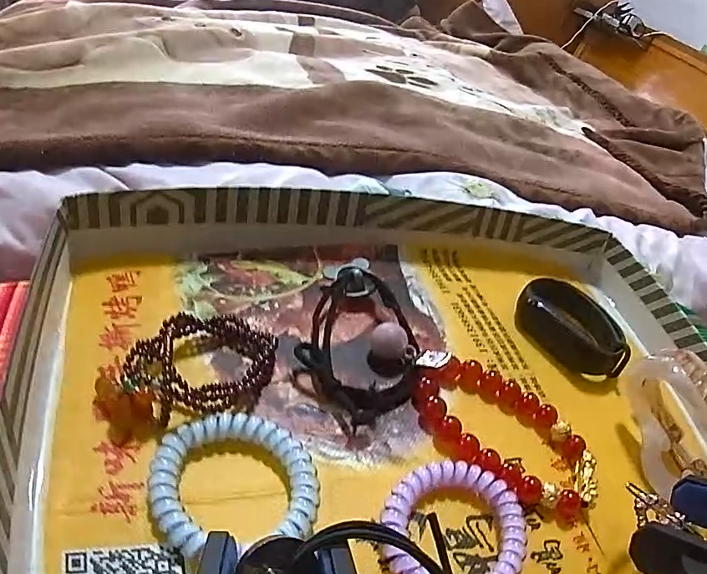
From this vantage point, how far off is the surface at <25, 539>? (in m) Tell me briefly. The surface at <25, 539> lies at roughly 0.113 m from the camera.
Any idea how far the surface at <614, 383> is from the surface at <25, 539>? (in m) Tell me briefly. The Euclidean distance from the surface at <614, 383> to the surface at <25, 539> measures 0.270 m.
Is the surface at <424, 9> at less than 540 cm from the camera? yes
